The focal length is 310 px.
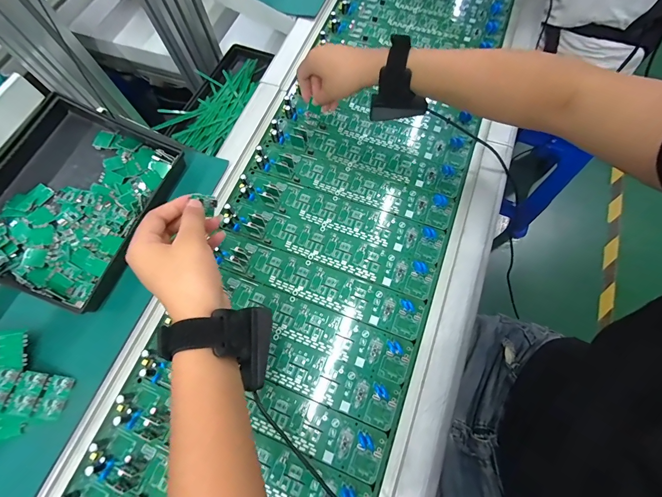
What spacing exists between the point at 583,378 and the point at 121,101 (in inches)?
27.81

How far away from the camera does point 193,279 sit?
0.783 feet

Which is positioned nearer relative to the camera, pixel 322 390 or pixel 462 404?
pixel 322 390

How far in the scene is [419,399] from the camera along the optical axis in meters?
0.329

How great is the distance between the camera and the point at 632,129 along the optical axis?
0.890 feet

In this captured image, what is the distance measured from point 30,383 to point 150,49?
717 mm

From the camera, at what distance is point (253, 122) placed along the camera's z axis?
47.2cm

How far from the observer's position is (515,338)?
0.463m

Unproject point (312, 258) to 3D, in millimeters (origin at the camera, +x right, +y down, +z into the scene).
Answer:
(-24, 12, 401)

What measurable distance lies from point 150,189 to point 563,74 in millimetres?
485

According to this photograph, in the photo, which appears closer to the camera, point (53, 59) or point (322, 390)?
point (322, 390)

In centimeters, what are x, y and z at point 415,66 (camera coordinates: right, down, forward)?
(9.2, -20.0, 34.2)

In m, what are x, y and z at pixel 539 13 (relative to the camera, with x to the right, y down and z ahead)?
(0.414, -0.468, 0.620)

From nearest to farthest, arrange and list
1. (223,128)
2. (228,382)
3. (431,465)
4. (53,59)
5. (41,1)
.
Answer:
(228,382), (431,465), (41,1), (53,59), (223,128)

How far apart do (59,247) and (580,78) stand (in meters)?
0.587

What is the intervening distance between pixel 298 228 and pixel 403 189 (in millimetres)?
154

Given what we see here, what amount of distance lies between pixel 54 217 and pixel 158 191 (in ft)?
0.399

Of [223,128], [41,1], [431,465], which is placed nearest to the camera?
[431,465]

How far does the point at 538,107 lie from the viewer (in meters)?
0.318

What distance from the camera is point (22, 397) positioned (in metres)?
0.339

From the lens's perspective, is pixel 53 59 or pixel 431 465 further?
pixel 53 59

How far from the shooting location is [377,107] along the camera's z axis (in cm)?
40.4

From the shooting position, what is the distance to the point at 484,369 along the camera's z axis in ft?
1.514
